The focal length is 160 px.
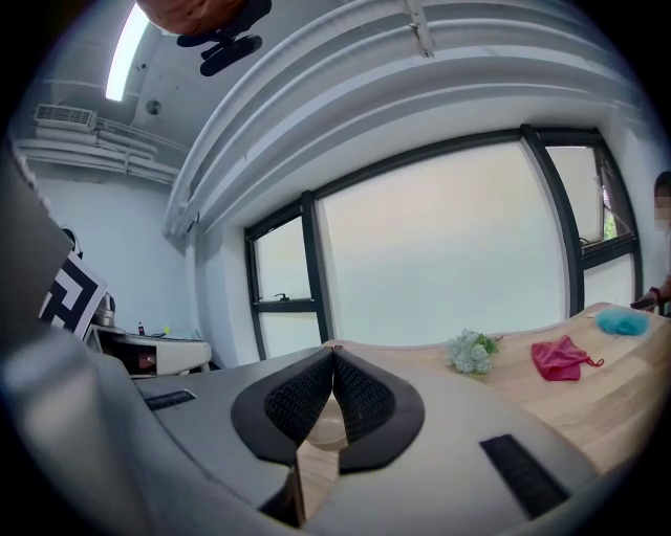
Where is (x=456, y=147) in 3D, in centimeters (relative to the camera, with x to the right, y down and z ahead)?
(72.4, -72.4, 67.0)

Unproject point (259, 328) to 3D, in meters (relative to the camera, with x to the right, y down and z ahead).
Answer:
(-0.792, 0.633, 1.486)

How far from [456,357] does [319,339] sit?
970 mm

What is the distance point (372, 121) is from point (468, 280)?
0.97 metres

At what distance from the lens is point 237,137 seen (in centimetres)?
69.3

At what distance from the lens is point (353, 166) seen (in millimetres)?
932

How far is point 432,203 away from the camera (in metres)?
0.80

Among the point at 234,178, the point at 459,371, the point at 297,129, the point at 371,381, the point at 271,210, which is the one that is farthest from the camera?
the point at 271,210

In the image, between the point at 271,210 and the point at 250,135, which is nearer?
the point at 250,135

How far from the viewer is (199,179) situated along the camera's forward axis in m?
0.95

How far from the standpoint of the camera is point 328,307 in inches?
43.02

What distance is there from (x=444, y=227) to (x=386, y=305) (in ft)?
1.86

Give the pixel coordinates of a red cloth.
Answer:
(561, 359)

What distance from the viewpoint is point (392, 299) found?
91.6 centimetres

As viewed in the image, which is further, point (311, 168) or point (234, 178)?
point (234, 178)

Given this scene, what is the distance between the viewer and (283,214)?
4.256 ft

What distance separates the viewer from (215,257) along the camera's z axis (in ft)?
4.79

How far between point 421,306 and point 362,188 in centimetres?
85.0
